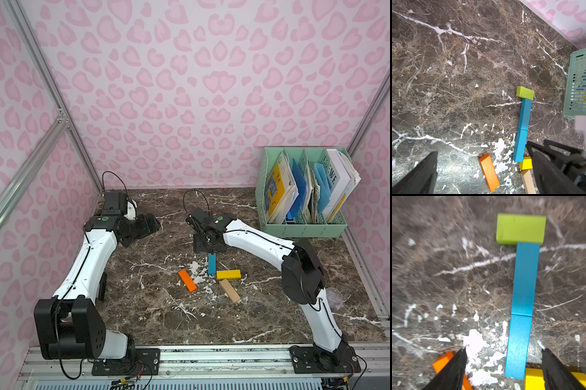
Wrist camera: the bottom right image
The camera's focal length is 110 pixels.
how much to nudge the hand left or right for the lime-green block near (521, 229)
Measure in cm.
2.1 centimeters right
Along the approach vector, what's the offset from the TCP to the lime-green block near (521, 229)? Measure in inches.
3.7 inches
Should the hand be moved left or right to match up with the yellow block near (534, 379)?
right
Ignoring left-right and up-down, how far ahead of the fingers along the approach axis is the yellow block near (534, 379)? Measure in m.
0.027 meters
